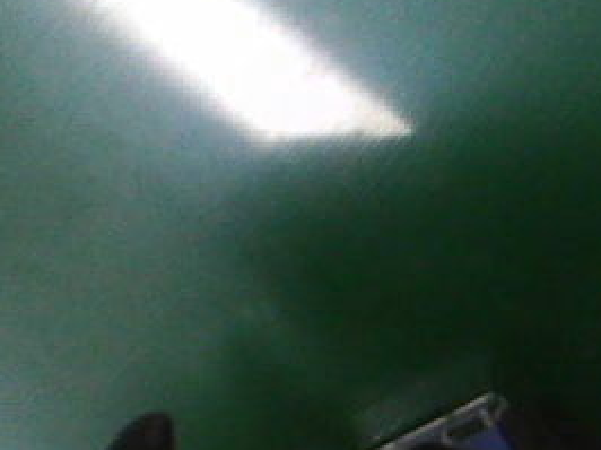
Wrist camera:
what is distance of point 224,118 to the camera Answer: Around 7.1 in.
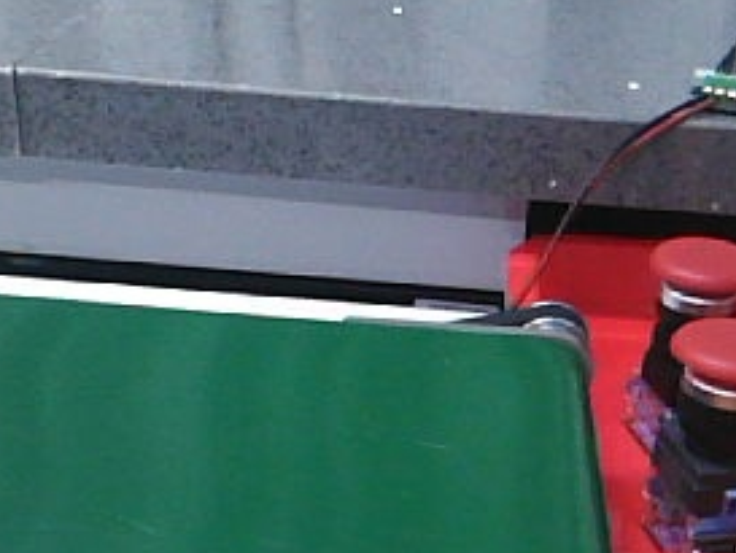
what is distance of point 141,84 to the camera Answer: Around 22.2 in.
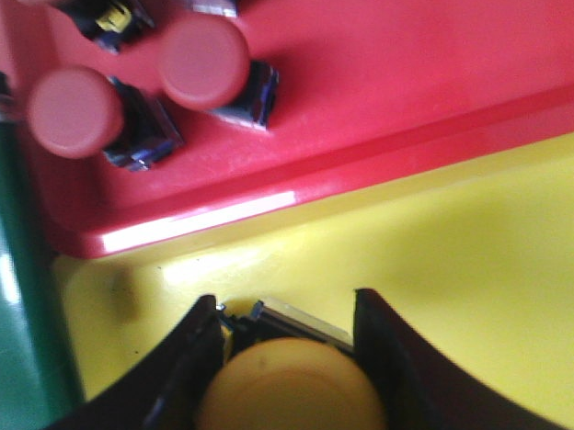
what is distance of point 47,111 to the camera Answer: Around 7.3 in.
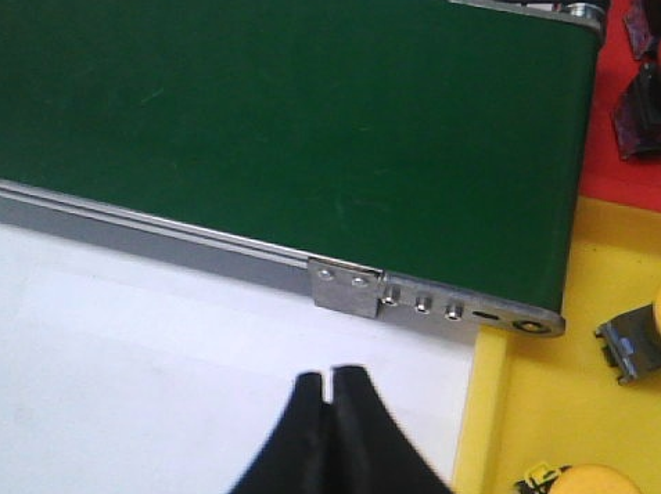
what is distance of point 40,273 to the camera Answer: Around 14.8 in.
